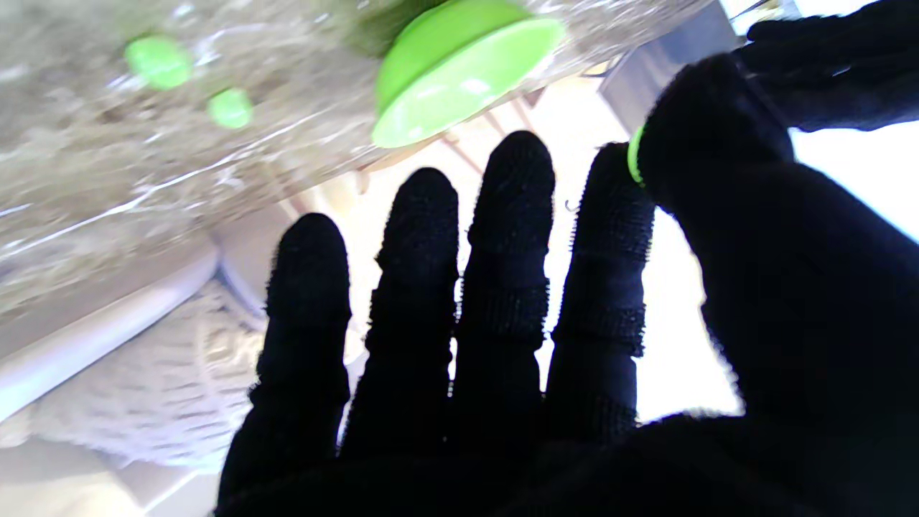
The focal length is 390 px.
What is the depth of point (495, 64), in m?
0.292
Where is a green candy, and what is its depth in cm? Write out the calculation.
Location: (158, 59)
Opposite edges: (142, 78), (177, 43)
Apparent size = √((177 − 142)² + (78 − 43)²) = 49 px
Physical size ≈ 2.2 cm
Depth = focal length × physical size ÷ apparent size = 390 × 2.2 ÷ 49 = 17.5 cm
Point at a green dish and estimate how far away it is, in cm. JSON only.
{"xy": [467, 51], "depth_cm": 21.6}
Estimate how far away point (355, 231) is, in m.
0.542
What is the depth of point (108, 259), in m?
0.350
